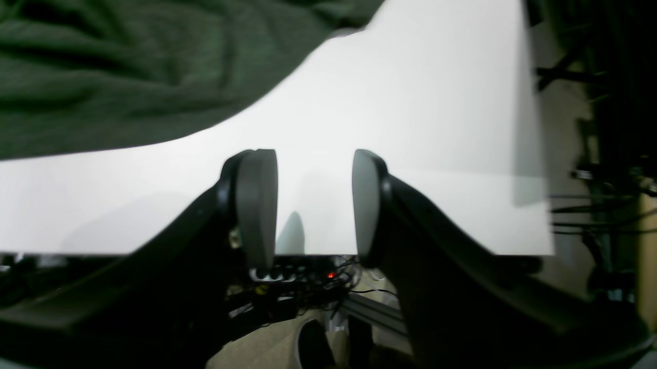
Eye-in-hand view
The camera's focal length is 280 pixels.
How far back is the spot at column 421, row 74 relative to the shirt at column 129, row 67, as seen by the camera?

116 mm.

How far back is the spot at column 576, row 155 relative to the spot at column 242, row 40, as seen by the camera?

1978 mm.

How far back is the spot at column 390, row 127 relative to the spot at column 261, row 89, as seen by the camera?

52 mm.

